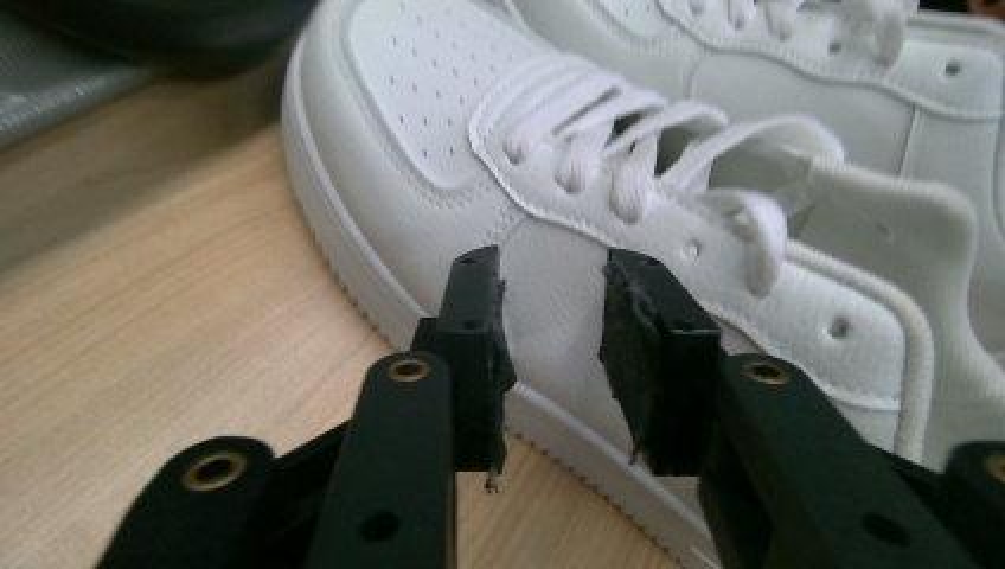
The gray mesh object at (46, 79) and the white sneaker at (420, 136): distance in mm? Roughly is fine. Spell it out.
one hundred twenty-six millimetres
